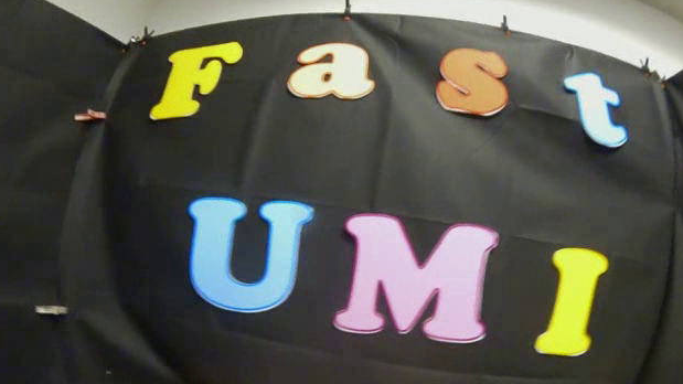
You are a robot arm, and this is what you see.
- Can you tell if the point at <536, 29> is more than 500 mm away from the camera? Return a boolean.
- True
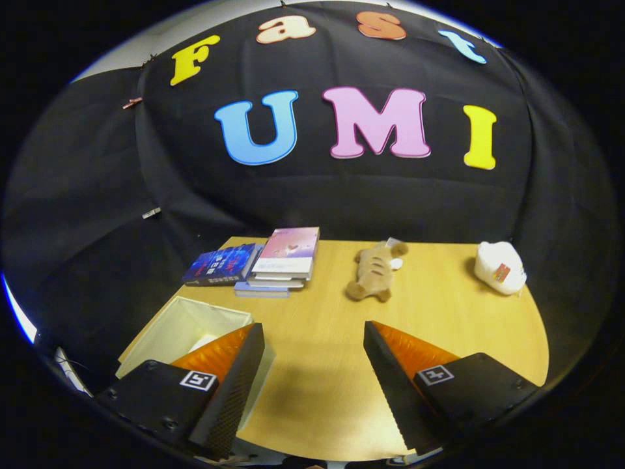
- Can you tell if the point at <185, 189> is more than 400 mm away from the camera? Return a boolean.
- True
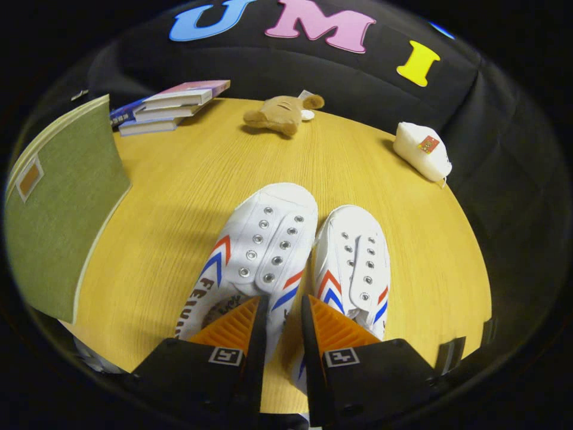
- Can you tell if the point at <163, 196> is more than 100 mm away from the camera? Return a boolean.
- True
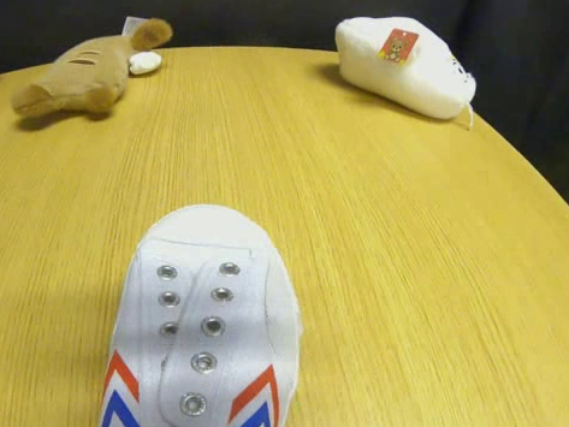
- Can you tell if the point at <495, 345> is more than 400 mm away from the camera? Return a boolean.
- False
